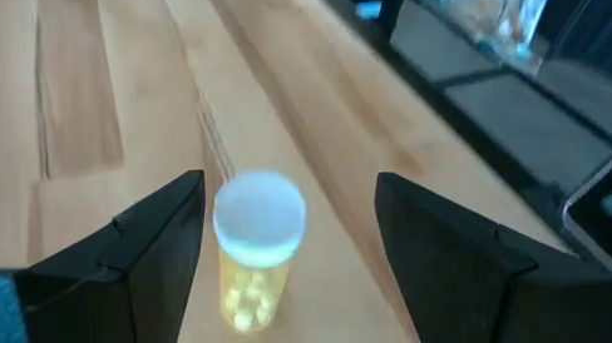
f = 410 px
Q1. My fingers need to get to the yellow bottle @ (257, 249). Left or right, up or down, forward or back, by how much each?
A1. Left by 11 mm, then down by 15 mm, then back by 5 mm

